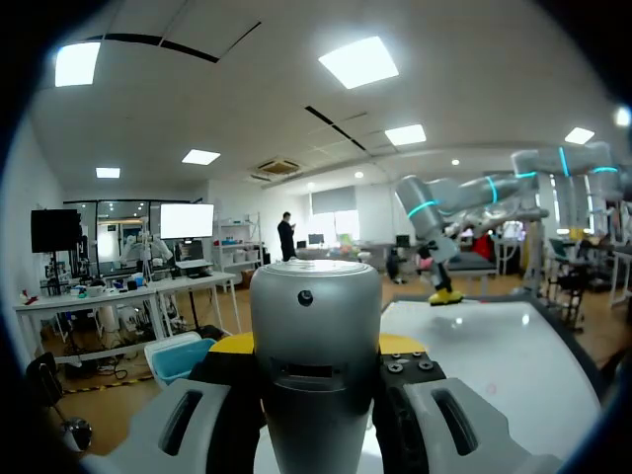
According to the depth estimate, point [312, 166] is 4.5 m from the camera.
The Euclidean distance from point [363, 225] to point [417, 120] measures 3.1 m.
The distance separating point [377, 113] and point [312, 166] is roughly 2.4 m.
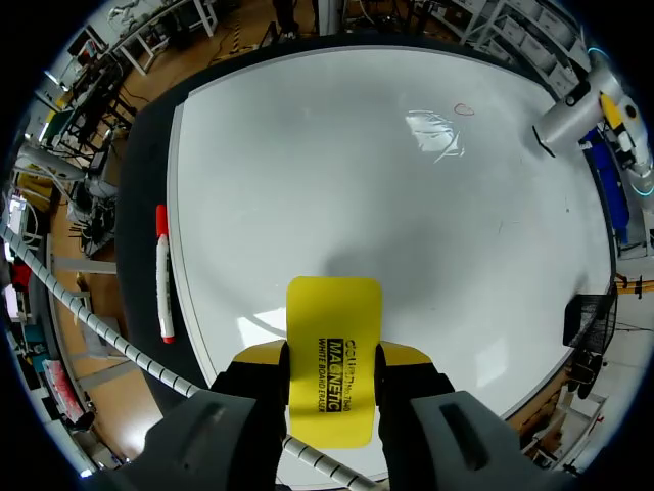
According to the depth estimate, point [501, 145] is 0.2 m from the camera.
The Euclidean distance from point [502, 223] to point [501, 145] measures 0.1 m.
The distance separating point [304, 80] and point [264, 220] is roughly 0.2 m.
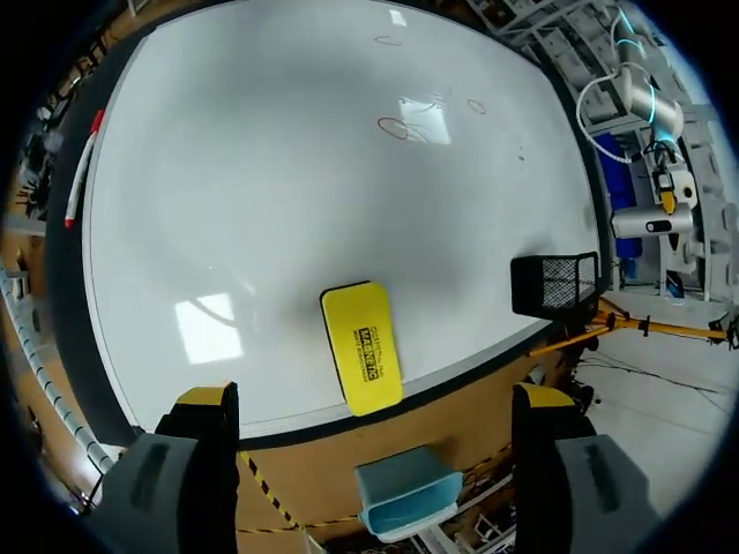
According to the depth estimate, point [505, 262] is 0.3 m from the camera.
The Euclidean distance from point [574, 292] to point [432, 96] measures 0.3 m.
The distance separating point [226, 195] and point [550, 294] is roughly 0.3 m.
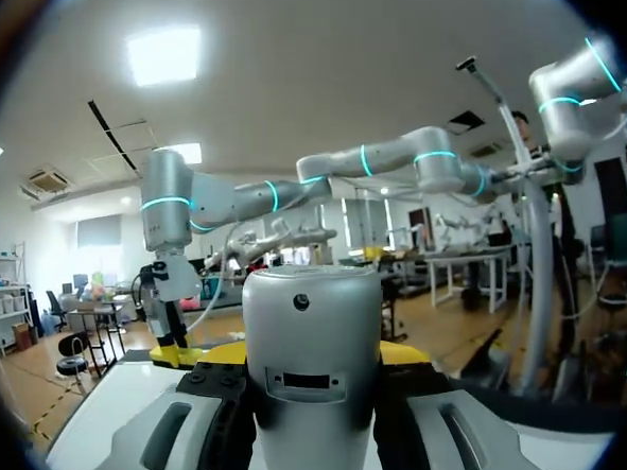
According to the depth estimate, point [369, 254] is 4.6 m from the camera.
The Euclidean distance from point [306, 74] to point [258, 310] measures 2.3 m.
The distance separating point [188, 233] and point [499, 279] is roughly 3.7 m.
